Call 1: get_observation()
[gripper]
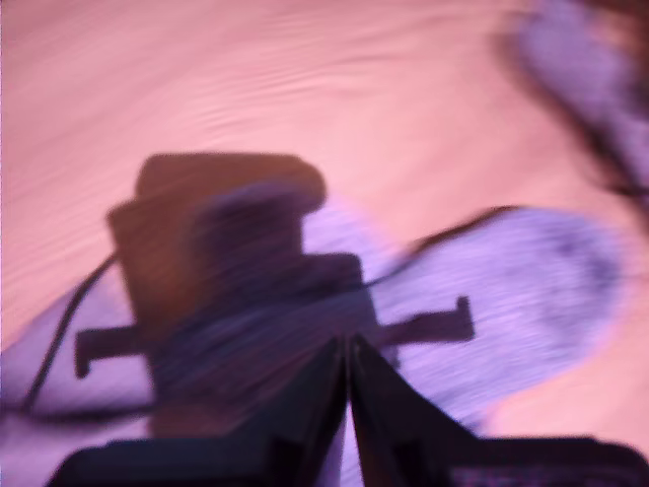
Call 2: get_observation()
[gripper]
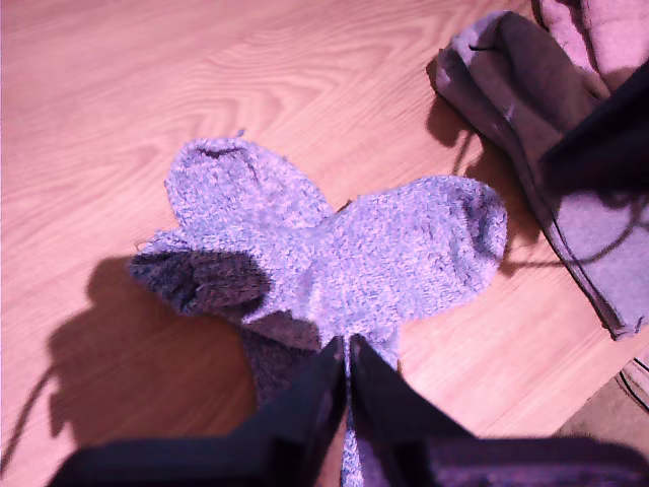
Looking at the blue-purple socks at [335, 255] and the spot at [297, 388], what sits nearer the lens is the spot at [297, 388].
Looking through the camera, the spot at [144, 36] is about 31.4 cm away.
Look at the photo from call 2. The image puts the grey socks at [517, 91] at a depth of 31.2 cm.
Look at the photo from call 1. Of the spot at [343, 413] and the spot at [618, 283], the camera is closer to the spot at [343, 413].
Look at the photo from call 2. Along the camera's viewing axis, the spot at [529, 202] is 32.6 cm out.
